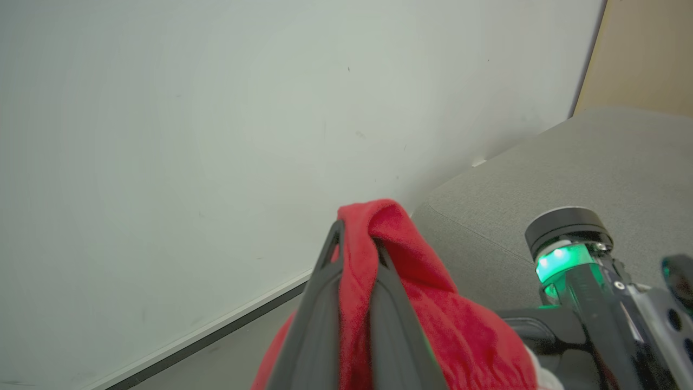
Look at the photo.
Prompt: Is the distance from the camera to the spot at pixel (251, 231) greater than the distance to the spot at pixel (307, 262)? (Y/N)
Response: N

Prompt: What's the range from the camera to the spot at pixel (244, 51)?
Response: 48.9cm

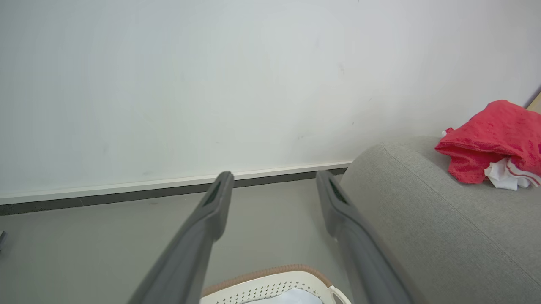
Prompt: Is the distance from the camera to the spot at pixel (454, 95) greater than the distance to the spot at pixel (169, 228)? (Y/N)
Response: Y

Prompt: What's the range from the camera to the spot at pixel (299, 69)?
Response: 56.2cm

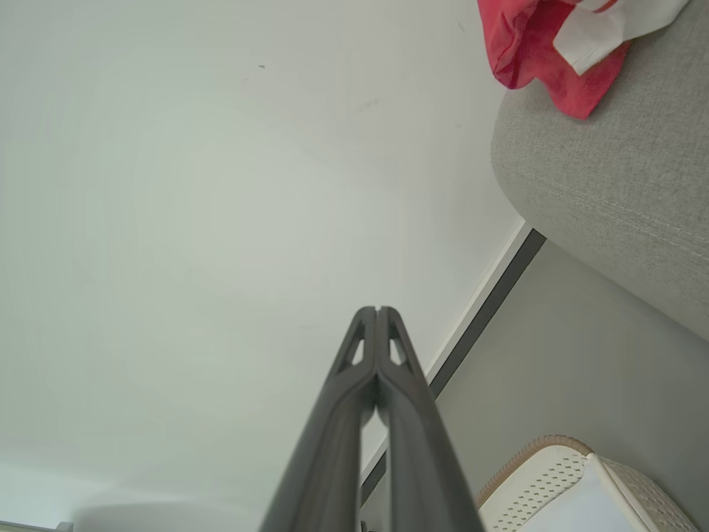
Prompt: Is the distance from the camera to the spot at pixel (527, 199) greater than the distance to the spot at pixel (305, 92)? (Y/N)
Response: N

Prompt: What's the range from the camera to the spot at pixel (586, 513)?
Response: 39.9cm

